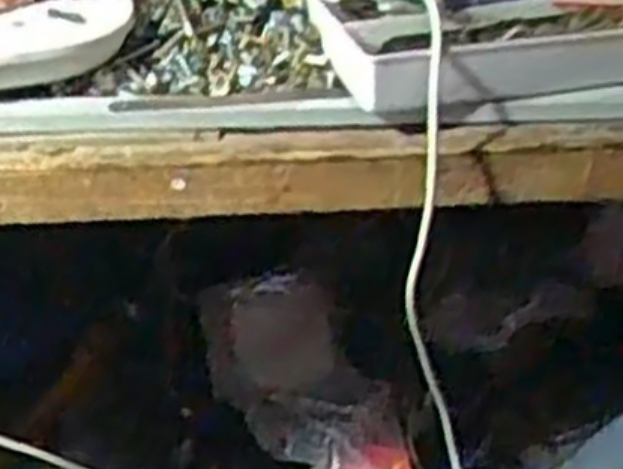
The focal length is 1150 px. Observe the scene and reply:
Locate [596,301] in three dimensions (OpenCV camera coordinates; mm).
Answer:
(199, 47, 799)

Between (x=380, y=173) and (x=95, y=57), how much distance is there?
0.14 meters

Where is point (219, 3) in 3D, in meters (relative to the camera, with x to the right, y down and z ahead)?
(-0.046, -0.115, 0.580)

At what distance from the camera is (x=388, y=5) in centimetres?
54.6

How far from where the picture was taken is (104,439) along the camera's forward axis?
2.801 ft

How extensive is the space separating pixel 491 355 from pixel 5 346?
13.69 inches

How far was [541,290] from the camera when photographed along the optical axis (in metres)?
0.79

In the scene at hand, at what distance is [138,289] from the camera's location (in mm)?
848

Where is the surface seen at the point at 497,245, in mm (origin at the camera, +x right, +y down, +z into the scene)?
(128, 8, 789)

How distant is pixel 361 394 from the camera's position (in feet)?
2.64

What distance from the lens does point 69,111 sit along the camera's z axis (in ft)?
1.73

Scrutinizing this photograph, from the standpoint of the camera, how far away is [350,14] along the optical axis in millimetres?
555

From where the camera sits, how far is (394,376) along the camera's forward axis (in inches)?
31.75

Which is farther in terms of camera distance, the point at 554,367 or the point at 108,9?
the point at 554,367

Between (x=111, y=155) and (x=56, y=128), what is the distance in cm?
2.9

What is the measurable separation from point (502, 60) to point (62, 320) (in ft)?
1.46

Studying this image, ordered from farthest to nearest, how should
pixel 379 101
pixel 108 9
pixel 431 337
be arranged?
pixel 431 337, pixel 108 9, pixel 379 101

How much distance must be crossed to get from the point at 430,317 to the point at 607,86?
29.2cm

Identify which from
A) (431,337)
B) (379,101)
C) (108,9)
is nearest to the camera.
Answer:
(379,101)

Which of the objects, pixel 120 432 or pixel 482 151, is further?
pixel 120 432

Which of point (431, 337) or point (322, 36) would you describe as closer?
point (322, 36)

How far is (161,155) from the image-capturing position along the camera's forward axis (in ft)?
1.71

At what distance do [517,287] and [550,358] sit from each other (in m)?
0.06
